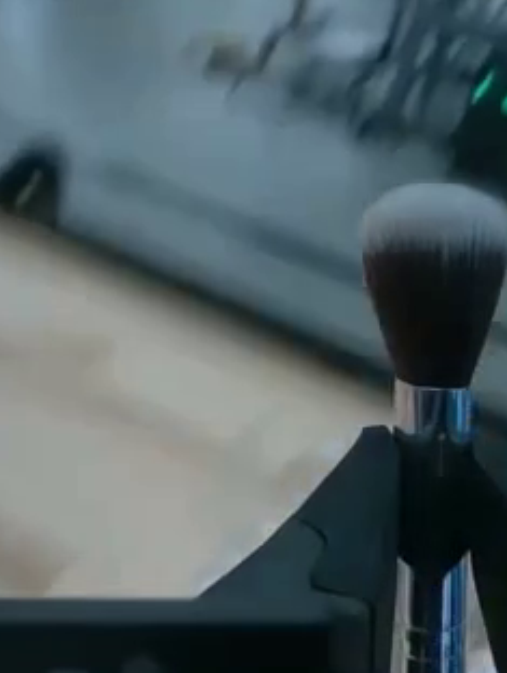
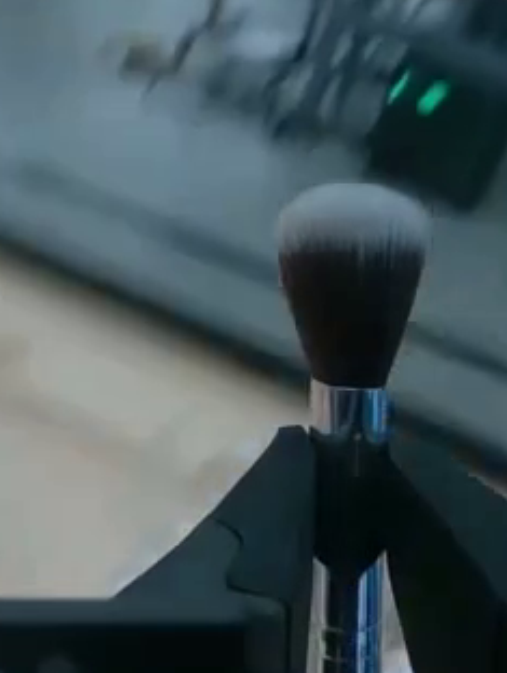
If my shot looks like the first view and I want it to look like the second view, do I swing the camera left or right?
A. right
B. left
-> A. right
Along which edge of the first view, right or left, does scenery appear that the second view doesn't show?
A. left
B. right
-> A. left
